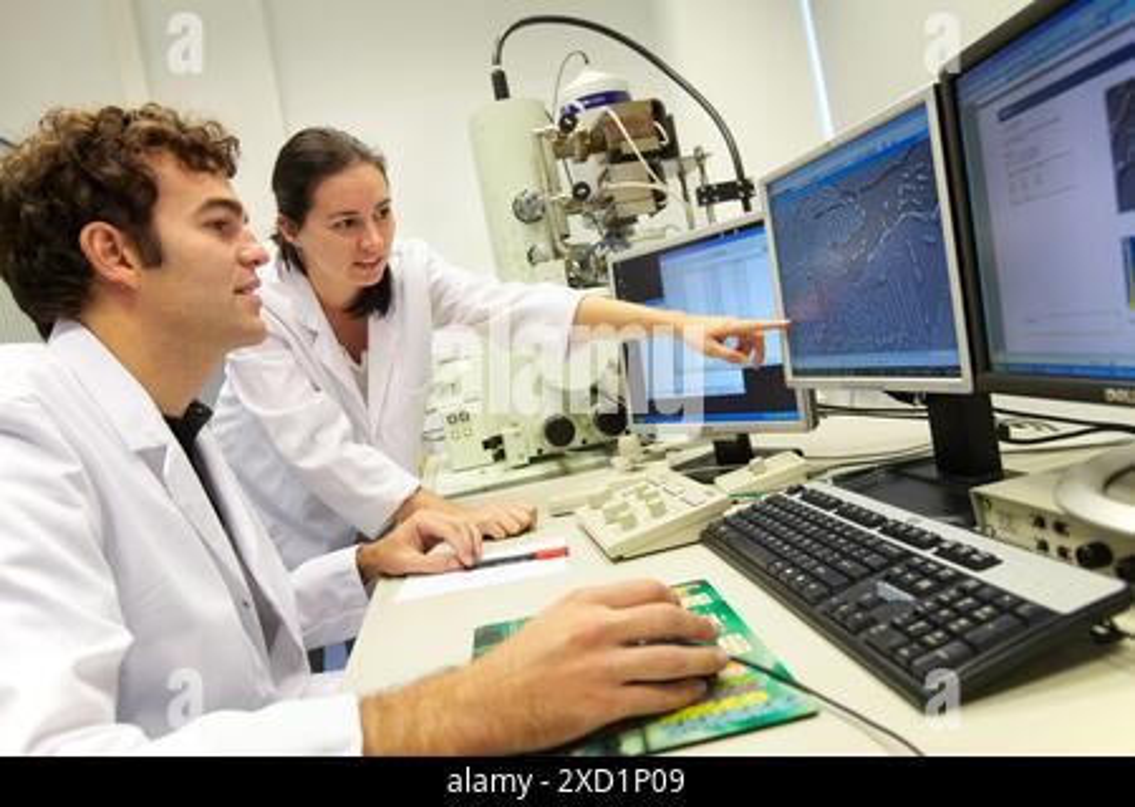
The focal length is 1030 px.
[request] Which of the black cable seen at (644, 54) or the monitor stand seen at (947, 462) is the shorter distance from the camera?
[reply] the monitor stand
